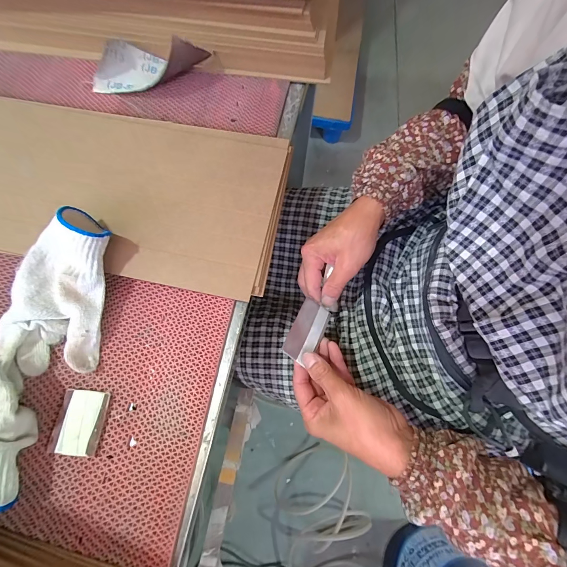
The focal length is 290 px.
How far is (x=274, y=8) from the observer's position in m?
0.356

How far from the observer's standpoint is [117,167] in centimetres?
35.2

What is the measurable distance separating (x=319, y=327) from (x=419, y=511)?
0.184 m

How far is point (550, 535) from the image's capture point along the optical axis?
0.702ft

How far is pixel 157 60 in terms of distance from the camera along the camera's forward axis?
1.362 feet

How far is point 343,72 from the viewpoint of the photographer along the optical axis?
1.198m

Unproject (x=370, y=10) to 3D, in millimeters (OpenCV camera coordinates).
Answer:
(372, -1166, 1224)

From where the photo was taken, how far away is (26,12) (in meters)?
0.375

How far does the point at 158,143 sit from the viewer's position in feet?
1.191

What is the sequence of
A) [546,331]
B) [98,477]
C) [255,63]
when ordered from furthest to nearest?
[255,63] > [98,477] > [546,331]

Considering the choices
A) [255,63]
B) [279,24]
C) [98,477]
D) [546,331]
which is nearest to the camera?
[546,331]

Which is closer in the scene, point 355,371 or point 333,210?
point 355,371

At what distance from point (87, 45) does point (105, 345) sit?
0.428m

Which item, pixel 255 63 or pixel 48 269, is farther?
pixel 255 63

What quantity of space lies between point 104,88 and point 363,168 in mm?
381

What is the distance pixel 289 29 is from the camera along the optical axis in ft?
1.217

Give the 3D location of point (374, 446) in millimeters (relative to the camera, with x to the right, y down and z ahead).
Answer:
(79, 142, 251)

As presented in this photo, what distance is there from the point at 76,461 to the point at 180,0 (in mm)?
533

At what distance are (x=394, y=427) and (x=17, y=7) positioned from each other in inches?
26.30

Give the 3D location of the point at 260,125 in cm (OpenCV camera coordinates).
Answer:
(-3.1, -21.8, 39.6)

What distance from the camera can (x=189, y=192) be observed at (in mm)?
343

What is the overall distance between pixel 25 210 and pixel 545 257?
0.508 meters

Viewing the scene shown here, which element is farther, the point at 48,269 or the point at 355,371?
the point at 355,371
